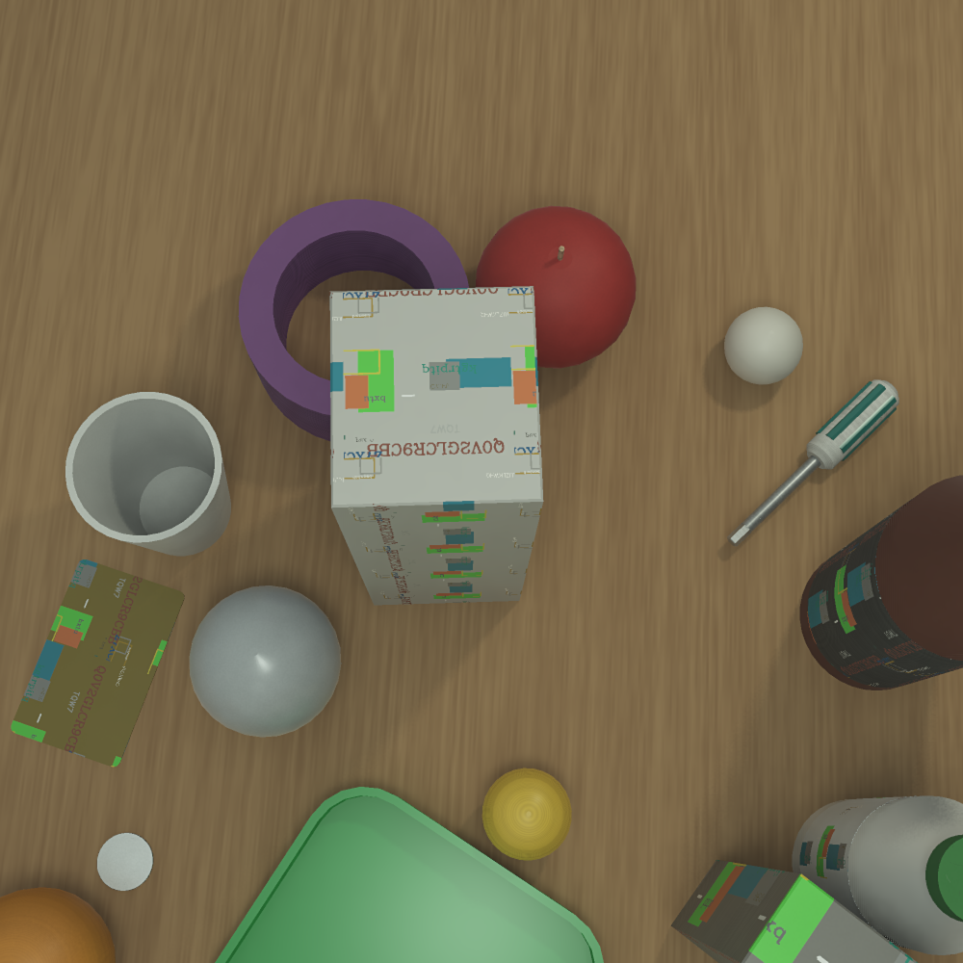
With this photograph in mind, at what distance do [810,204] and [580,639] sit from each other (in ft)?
0.838

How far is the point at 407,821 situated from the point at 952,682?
26.3 centimetres

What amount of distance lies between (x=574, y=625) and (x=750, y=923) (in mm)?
193

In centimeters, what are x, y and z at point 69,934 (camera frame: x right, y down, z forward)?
(-16.8, 18.5, 55.0)

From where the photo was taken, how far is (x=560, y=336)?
2.014ft

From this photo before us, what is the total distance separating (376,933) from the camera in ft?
1.970

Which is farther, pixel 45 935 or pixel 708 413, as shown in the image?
pixel 708 413

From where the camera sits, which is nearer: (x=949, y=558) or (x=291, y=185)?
(x=949, y=558)

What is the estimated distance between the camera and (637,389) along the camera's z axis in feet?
2.187

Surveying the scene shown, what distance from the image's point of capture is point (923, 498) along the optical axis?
50.4cm

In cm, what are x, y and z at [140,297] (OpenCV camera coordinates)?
(-17.1, -9.3, 67.6)

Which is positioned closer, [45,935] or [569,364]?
[45,935]

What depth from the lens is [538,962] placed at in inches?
23.55

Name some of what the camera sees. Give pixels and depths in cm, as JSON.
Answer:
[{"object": "ball", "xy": [527, 814], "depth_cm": 57.8}]

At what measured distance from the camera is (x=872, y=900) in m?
0.502

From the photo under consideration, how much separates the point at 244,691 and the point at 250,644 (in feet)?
0.066

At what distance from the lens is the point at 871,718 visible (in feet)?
2.062

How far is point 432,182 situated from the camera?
2.272 ft
